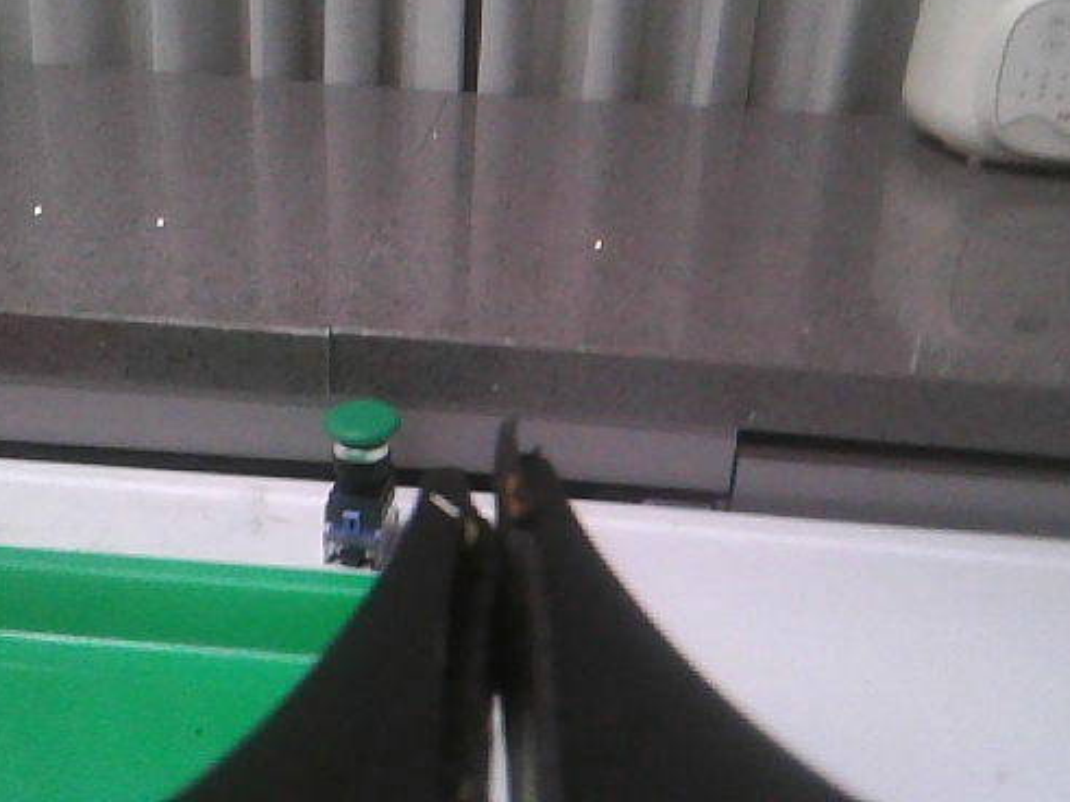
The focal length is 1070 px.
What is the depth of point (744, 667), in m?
0.487
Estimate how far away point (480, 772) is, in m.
0.076
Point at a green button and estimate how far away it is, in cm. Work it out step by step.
Position in the image: (362, 421)
Opposite edges: (327, 423), (399, 423)
Size in pixels = 399 - 327 = 72 px
True size ≈ 3.5 cm
Depth = focal length * true size / size in pixels = 1070 * 3.5 / 72 = 52.0 cm
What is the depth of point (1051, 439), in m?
0.567
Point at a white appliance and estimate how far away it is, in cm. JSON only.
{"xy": [1040, 62], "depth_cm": 89.5}
